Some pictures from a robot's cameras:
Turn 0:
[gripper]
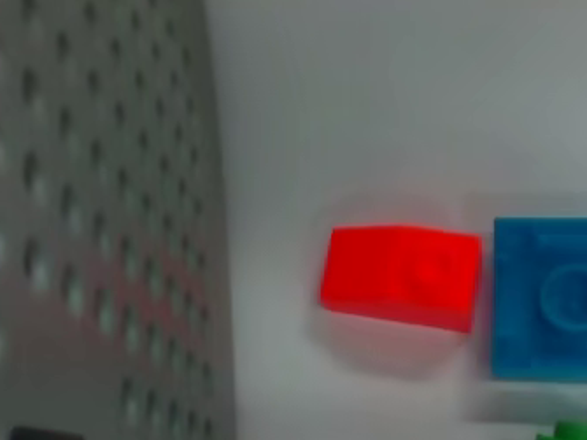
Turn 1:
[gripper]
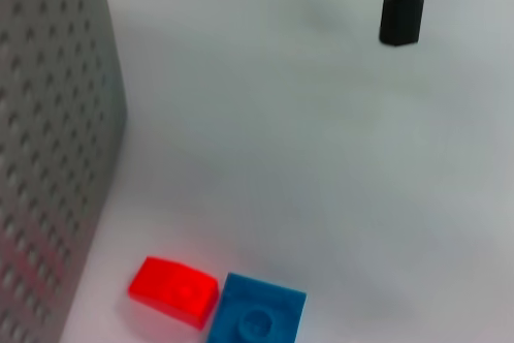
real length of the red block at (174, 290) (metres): 0.033
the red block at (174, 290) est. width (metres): 0.020
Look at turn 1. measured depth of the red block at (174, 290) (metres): 0.235
